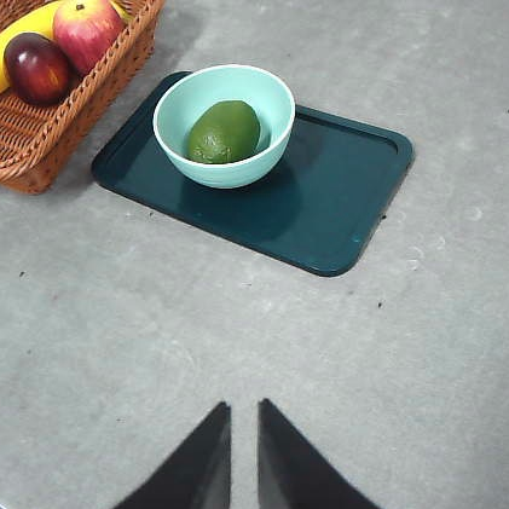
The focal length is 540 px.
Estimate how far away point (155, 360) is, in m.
0.41
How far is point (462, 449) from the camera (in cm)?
35.7
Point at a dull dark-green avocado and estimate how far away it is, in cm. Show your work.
Location: (224, 132)
Edge pixels: (190, 132), (259, 132)
Size in the image = 259 - 190 = 69 px
Real size ≈ 5.9 cm
Distance = focal length · real size / size in the image = 540 · 5.9 / 69 = 46.2 cm
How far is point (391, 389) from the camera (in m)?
0.38
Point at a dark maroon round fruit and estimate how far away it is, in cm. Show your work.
Location: (36, 68)
Edge pixels: (9, 79), (67, 58)
Size in the image = √((67 - 9)² + (79 - 58)²) = 62 px
Real size ≈ 5.9 cm
Distance = focal length · real size / size in the image = 540 · 5.9 / 62 = 51.4 cm
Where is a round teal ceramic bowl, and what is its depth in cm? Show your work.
Location: (267, 100)
Edge pixels: (156, 108), (288, 141)
Size in the image = √((288 - 156)² + (141 - 108)²) = 136 px
Real size ≈ 11.7 cm
Distance = focal length · real size / size in the image = 540 · 11.7 / 136 = 46.5 cm
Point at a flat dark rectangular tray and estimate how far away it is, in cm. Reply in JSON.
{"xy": [342, 194], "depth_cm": 47.3}
